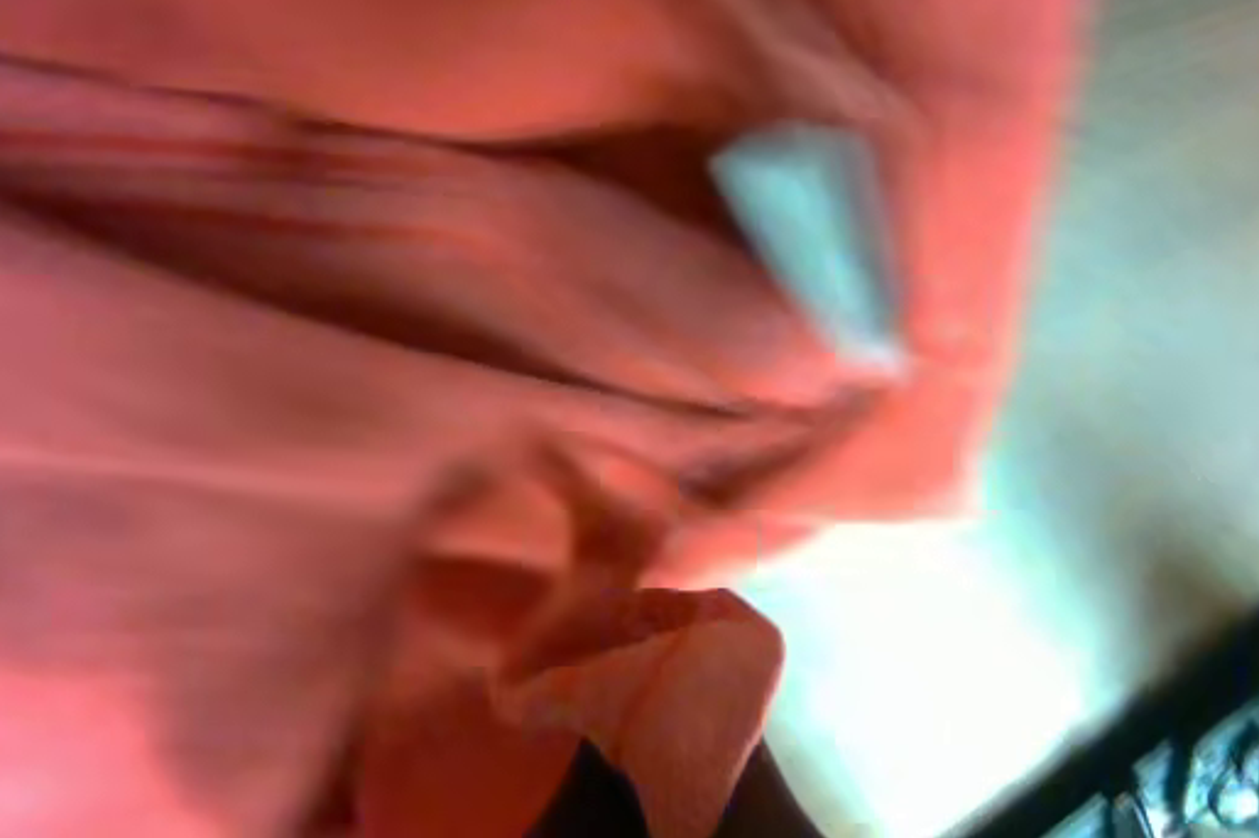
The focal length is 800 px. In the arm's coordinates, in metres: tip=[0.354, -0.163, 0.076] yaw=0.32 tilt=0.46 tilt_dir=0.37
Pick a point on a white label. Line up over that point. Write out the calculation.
White label: pixel (814, 231)
Spot straight below the gripper: (498, 412)
Offset right in the image ≈ 0.067 m
Offset up in the image ≈ 0.034 m
Image right, in the arm's axes = (cos(yaw), sin(yaw)) = (cos(0.32), sin(0.32)) = (0.949, 0.315)
Image up, in the arm's axes = (-sin(yaw), cos(yaw)) = (-0.315, 0.949)
Move = offset right · image right + offset up · image up = 0.067 · (0.949, 0.315) + 0.034 · (-0.315, 0.949) = (0.053, 0.053) m
Target = tip + move = (0.354, -0.163) + (0.053, 0.053) = (0.407, -0.110) m
Distance to move = √(0.053² + 0.053²) = 0.075 m
Already lined up (within 0.02 m)? 0.075 ≥ 0.02, so no
